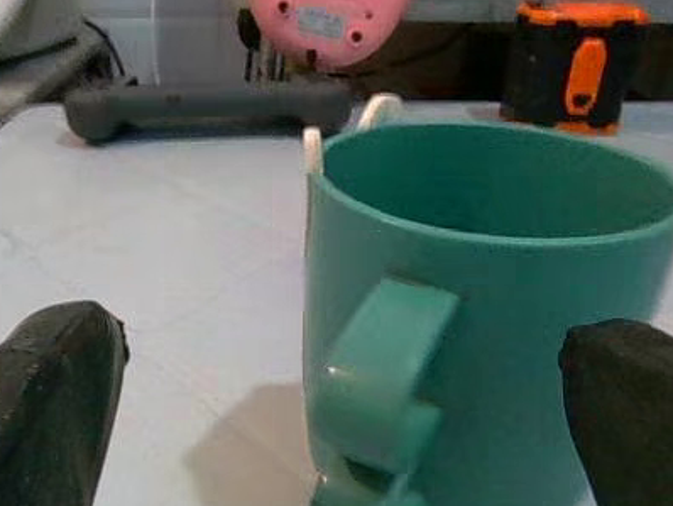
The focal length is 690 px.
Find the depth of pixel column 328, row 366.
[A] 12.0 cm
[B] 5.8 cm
[A]
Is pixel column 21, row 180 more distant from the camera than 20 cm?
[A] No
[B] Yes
[B]
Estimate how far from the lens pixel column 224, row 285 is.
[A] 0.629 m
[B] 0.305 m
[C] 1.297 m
[B]
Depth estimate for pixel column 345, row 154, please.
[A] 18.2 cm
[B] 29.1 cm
[A]
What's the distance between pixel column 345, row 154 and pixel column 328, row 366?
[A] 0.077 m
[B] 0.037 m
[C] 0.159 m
[A]
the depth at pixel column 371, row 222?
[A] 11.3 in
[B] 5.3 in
[B]
